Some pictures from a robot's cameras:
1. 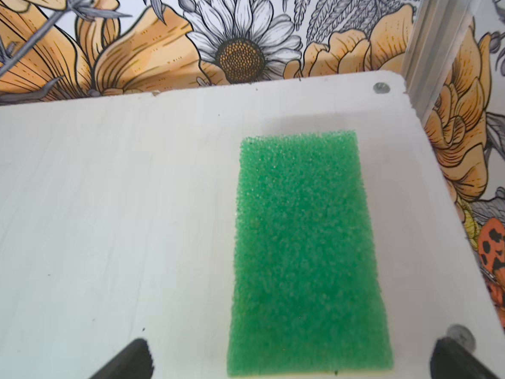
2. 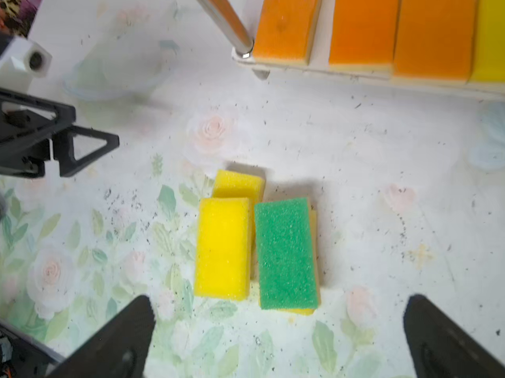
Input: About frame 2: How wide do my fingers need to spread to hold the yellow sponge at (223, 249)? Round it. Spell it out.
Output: Seven centimetres.
